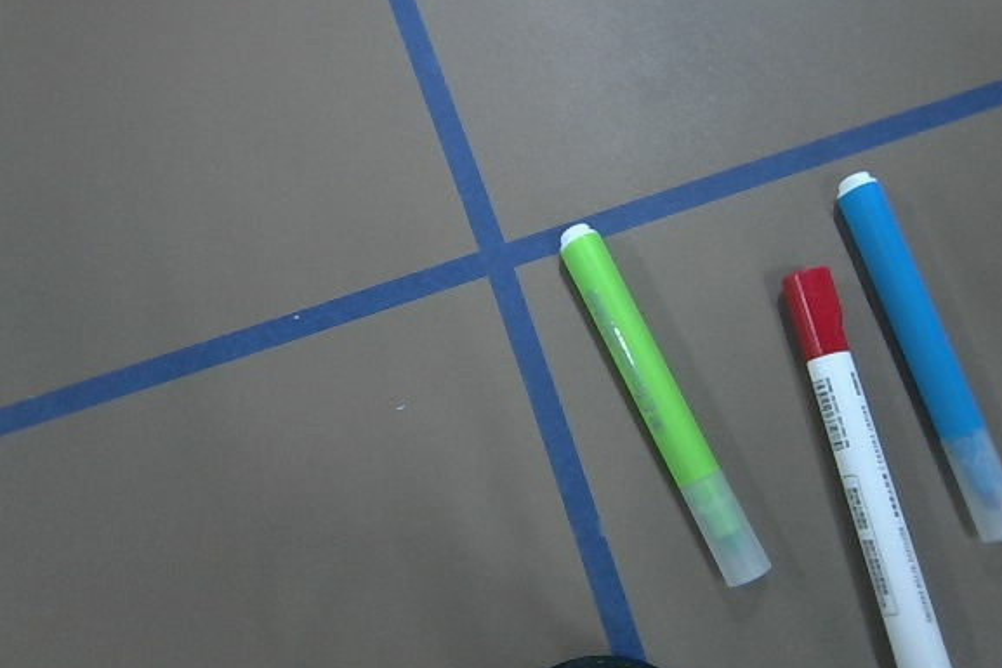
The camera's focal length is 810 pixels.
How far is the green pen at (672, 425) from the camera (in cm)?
27.1
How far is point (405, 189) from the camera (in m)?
0.31
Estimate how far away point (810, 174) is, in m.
0.31
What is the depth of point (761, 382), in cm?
28.5
